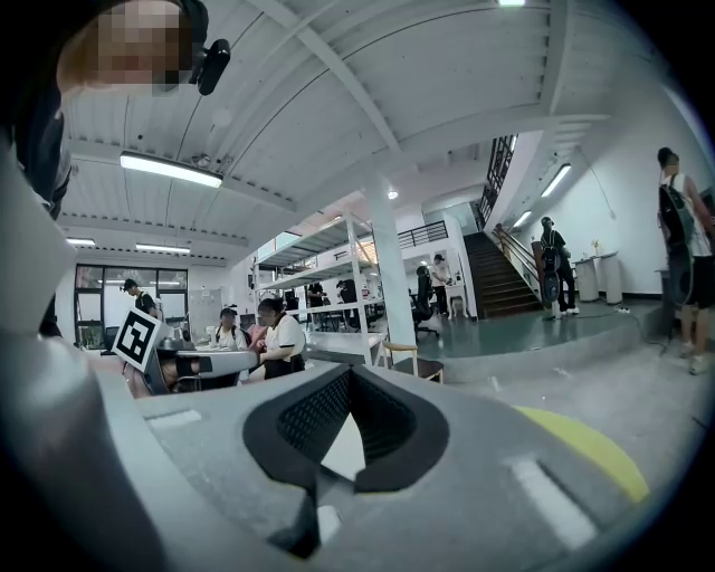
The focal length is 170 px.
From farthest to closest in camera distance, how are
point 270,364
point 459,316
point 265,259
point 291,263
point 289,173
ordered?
point 459,316 > point 291,263 > point 265,259 > point 289,173 > point 270,364

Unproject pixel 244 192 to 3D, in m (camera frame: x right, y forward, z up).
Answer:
(-1.565, 1.984, 1.276)

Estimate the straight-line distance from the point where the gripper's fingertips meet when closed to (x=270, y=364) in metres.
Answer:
1.59

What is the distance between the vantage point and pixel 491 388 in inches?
47.46

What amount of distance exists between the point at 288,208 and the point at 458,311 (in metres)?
4.13

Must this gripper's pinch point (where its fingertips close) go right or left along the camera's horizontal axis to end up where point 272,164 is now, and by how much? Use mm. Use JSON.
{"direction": "left", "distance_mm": 1056}

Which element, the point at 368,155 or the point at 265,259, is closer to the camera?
the point at 368,155

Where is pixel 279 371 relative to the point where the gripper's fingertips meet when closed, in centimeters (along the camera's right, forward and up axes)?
(-64.5, 120.3, -72.7)

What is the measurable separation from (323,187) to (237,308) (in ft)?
15.75

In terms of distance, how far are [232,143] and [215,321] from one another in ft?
15.26

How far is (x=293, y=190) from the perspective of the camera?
95.47 inches

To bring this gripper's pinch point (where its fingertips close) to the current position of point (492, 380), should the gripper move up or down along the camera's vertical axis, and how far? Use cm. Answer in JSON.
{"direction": "down", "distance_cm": 93.7}

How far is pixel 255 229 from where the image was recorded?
337.4 centimetres

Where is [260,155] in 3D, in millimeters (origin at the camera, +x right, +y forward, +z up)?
(-1131, 1606, 1534)

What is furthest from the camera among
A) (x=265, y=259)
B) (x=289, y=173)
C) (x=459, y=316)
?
(x=459, y=316)

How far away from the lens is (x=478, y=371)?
1.36m

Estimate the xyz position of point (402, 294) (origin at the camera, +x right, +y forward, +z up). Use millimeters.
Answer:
(523, 1787, -129)

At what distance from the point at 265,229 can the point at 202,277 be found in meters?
3.07

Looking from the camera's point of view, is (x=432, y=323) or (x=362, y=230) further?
(x=432, y=323)

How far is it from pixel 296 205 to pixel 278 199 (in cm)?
34.1

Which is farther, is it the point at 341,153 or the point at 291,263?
the point at 291,263

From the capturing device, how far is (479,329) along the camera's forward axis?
2.20 meters

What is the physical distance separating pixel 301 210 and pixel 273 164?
948 mm

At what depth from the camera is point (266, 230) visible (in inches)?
130.79

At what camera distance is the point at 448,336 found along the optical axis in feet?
7.24

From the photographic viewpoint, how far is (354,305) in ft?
4.89

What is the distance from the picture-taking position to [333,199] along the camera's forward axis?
7.809 feet
